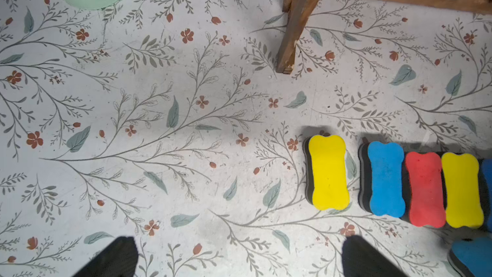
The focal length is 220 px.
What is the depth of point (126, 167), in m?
0.246
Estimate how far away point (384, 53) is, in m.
0.264
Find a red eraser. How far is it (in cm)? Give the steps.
Position in the image: (423, 165)
Endpoints: (411, 190), (442, 188)
Size in the image = sqrt((442 - 411)^2 + (190 - 188)^2) = 31 px
Real size: about 3.2 cm
Depth = focal length * real size / size in the image = 220 * 3.2 / 31 = 22.7 cm
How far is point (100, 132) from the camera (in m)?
0.251
